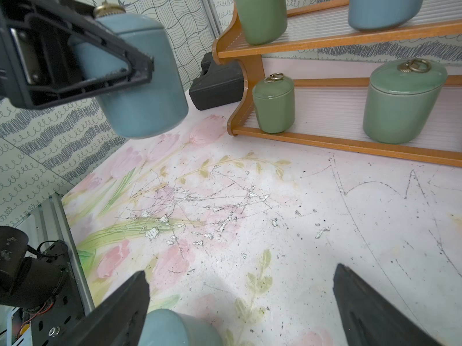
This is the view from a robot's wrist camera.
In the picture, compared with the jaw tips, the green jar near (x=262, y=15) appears higher.
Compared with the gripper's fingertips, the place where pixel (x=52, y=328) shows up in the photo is lower.
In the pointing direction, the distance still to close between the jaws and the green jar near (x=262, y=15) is 29 cm.
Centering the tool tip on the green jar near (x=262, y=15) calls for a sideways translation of 3 cm right.
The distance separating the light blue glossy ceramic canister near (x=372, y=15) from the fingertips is 29 cm.
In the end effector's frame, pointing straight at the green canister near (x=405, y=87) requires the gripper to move up.
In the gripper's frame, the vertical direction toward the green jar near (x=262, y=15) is up.
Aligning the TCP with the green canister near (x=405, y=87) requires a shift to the right.
